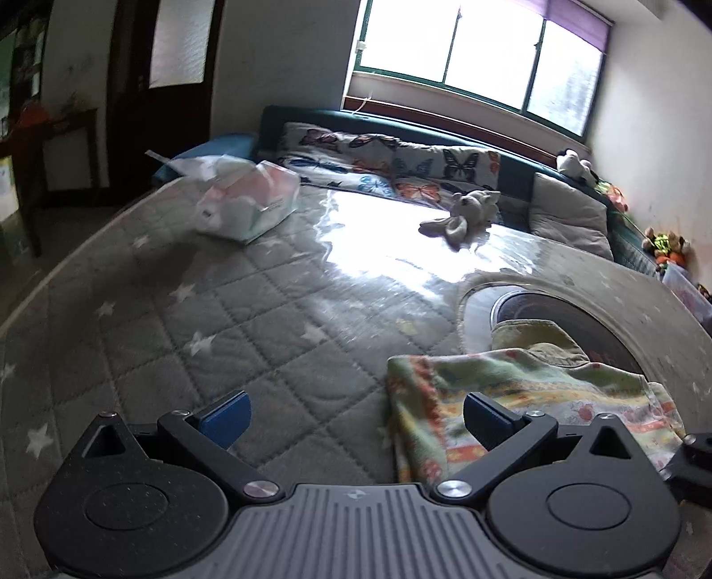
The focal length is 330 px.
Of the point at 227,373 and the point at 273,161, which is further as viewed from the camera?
the point at 273,161

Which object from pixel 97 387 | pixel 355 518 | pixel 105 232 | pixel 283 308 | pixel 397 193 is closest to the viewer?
pixel 355 518

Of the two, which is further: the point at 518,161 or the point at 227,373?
the point at 518,161

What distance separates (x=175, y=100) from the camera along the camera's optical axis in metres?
1.70

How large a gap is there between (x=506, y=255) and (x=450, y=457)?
1.232 ft

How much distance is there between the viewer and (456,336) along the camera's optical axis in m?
0.28

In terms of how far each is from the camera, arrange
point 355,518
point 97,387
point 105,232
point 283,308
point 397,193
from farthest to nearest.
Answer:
point 397,193 → point 105,232 → point 283,308 → point 97,387 → point 355,518

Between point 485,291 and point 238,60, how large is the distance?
1.91 metres

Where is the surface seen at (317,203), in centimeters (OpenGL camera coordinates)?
(-5.7, 12.8, -48.0)

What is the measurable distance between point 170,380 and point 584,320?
0.45m

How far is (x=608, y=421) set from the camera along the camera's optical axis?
0.08m

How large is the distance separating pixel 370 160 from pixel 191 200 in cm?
129.9

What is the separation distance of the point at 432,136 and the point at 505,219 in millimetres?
607

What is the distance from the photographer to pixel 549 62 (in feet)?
6.26

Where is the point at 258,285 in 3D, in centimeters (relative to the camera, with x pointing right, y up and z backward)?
(-8.8, 0.4, -29.1)

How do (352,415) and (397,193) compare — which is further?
(397,193)

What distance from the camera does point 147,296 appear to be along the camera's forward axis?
252mm

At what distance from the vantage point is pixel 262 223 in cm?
36.2

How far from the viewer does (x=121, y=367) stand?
187 millimetres

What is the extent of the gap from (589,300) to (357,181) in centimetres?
122.4

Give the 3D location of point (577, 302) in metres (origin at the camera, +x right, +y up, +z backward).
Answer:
(0.308, -0.013, -0.389)

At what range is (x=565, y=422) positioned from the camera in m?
0.18

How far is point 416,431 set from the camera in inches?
6.85
